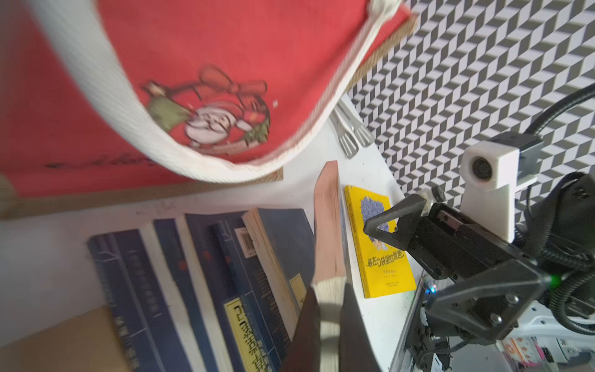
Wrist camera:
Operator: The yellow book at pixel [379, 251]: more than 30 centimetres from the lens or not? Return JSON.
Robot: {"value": true}
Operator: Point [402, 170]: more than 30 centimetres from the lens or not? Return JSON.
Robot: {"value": true}
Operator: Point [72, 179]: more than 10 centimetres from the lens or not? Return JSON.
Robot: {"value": true}
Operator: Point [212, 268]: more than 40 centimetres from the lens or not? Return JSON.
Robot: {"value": false}
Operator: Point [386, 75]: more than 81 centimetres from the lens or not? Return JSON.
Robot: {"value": false}
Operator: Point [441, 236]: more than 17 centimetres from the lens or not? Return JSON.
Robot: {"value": true}
